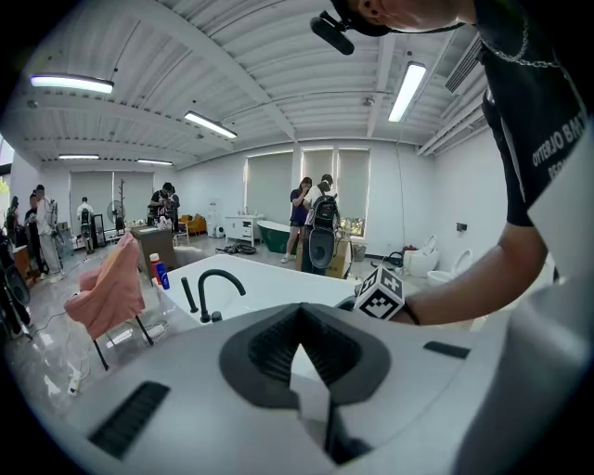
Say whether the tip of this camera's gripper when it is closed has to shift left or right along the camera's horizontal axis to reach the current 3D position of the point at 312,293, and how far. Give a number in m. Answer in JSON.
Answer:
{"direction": "right", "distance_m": 0.107}

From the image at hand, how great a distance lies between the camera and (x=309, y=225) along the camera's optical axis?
1.615 metres

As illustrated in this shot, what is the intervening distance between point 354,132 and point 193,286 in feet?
11.910

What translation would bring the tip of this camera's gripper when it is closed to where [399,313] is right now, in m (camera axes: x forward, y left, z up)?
(0.102, -0.189, -0.092)

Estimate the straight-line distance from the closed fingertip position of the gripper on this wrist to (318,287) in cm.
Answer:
95.4

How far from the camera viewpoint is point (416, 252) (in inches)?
85.00

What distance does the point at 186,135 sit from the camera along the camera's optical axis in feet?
7.969

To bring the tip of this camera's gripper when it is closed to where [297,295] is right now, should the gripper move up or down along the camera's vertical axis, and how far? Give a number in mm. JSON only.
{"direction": "down", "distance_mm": 352}

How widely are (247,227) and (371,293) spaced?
11.633 feet

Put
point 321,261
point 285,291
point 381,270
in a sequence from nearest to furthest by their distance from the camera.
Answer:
point 381,270
point 285,291
point 321,261

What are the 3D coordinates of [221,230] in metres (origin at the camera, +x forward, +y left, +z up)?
(4.212, 2.405, 0.218)

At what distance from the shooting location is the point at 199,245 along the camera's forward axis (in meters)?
3.222

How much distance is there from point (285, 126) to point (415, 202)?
3.210 metres

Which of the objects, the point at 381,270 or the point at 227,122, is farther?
the point at 227,122

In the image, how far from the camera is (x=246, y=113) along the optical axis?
81.51 inches

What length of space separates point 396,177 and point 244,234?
12.733ft

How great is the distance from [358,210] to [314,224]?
6.548ft

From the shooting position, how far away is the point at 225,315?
84.9cm

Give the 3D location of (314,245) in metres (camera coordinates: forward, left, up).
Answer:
(1.636, -0.215, -0.096)

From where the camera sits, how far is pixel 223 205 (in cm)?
411.0

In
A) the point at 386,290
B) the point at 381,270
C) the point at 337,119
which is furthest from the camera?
the point at 337,119

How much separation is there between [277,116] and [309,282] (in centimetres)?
279.5

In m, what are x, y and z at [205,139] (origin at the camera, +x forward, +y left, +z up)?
(2.581, 2.140, 2.323)

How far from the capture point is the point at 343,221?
319.9cm

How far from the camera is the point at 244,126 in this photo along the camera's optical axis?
255.7 centimetres

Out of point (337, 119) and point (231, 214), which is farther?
point (231, 214)

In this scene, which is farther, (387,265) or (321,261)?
(387,265)
